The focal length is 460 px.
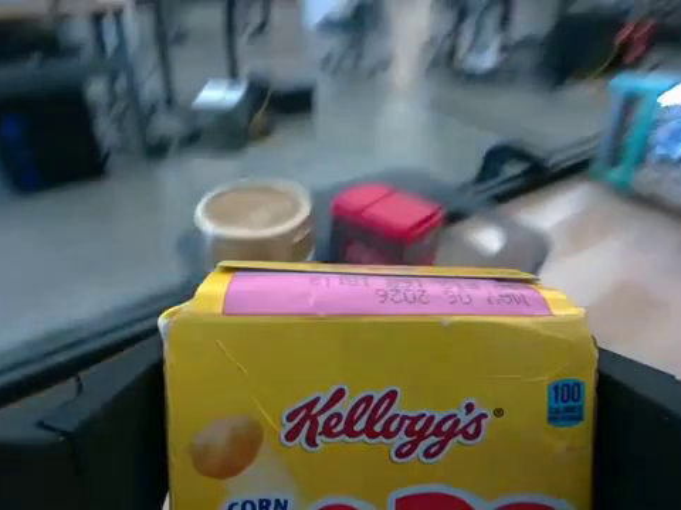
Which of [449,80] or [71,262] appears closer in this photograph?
[71,262]

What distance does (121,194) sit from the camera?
7.609ft

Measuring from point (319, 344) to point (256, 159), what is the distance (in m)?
2.742

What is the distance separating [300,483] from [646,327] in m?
0.347

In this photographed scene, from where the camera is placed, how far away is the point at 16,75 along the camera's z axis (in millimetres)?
2103

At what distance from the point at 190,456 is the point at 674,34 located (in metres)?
4.496

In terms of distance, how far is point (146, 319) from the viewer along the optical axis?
0.304 meters

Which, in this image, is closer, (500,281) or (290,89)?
(500,281)

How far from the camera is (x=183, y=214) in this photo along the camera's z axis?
2173 millimetres

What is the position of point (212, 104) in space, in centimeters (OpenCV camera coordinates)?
(-86.4, -101.3, 304.7)

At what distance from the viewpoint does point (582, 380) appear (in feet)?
0.248

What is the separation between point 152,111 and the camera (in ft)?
10.026

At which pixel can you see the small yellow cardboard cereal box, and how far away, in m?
(380,390), 0.075 m

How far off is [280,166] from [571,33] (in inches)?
97.13

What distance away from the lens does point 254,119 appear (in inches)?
122.10

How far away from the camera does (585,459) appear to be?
0.076 m

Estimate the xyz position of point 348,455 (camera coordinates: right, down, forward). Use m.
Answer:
(0.001, 0.033, 0.074)

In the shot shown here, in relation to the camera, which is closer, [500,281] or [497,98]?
[500,281]
